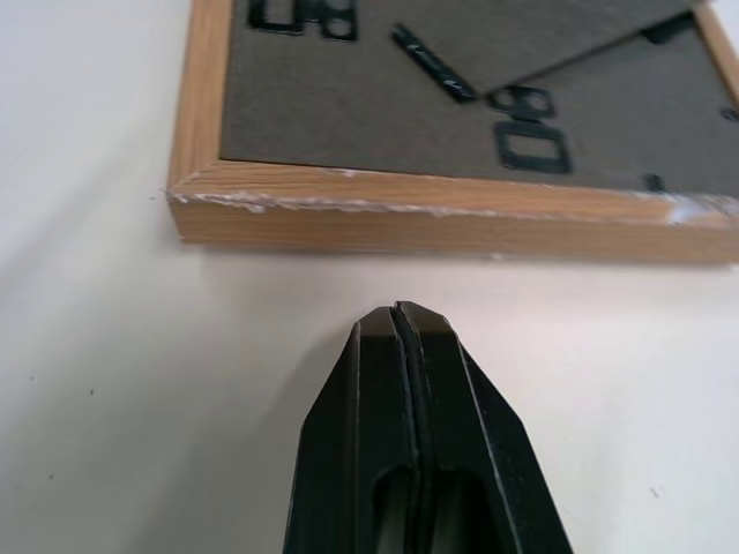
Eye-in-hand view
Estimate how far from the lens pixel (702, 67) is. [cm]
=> 15.1 centimetres
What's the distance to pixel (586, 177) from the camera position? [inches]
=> 4.5 inches
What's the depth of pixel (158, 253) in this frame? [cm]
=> 11.0 centimetres
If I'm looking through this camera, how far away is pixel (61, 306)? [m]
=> 0.102 metres
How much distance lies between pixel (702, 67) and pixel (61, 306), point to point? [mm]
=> 204 millimetres
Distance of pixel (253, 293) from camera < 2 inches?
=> No
